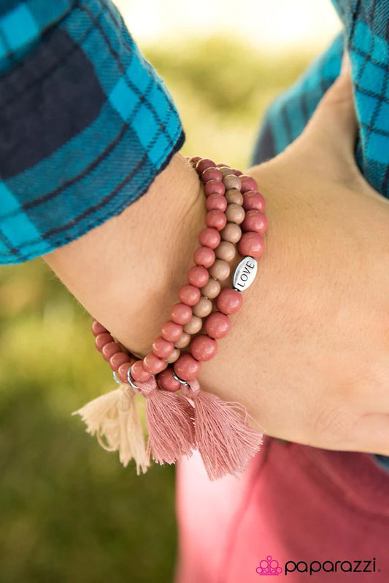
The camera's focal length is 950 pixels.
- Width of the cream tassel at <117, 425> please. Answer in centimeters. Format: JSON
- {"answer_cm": 1.5}
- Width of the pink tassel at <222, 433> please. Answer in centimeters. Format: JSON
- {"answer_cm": 1.8}
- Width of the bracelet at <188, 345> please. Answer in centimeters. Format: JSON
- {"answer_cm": 5.7}
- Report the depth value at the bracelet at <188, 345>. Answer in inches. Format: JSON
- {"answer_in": 10.6}
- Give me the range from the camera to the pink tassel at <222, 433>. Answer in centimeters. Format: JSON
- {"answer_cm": 27.3}
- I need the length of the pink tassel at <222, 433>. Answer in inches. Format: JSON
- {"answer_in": 1.2}
